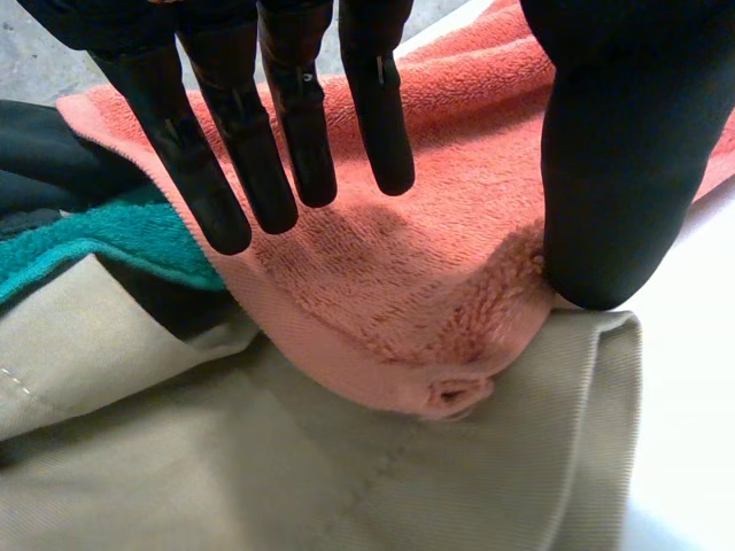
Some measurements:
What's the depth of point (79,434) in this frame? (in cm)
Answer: 12.4
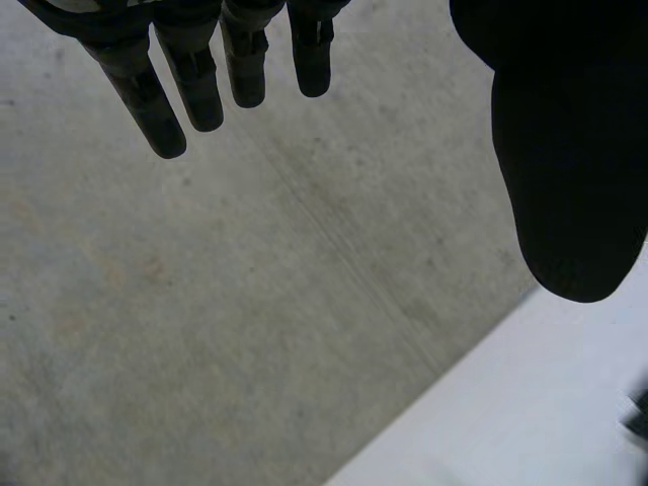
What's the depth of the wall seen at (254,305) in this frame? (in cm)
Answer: 60.5
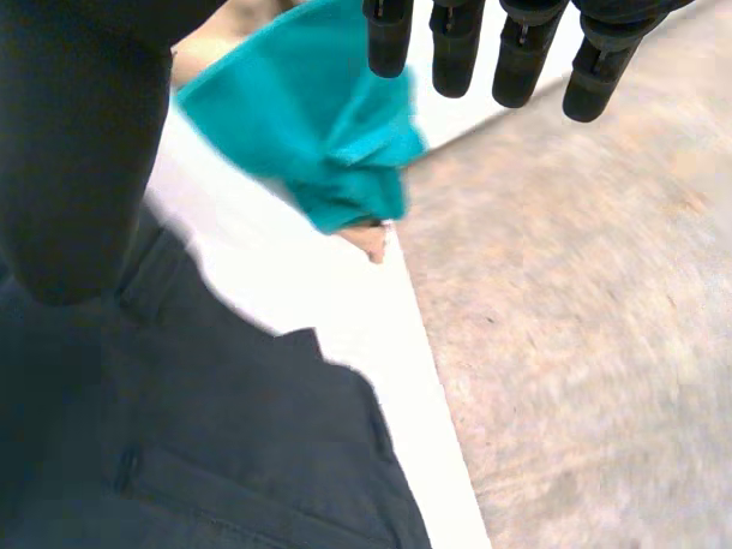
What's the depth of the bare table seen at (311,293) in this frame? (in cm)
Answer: 44.2
